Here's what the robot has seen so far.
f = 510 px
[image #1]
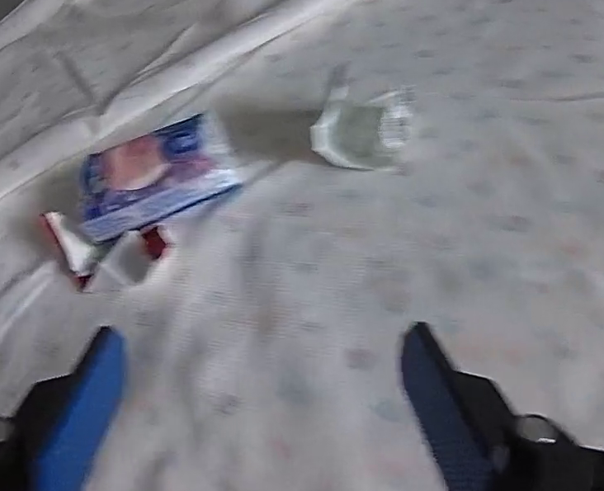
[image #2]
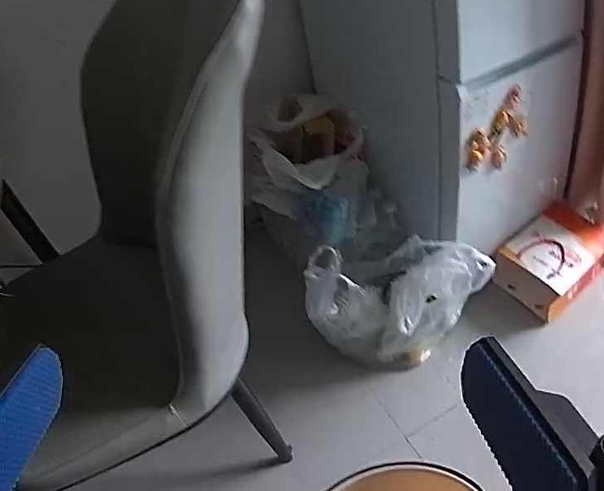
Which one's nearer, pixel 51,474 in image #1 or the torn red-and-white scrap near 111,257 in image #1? Pixel 51,474 in image #1.
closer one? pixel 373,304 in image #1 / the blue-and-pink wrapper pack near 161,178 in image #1 Pixel 373,304 in image #1.
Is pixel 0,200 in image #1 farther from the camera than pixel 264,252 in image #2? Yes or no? No.
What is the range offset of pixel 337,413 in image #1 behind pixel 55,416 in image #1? 7.7 centimetres.
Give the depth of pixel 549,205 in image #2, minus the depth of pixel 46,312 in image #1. 100.8 centimetres.
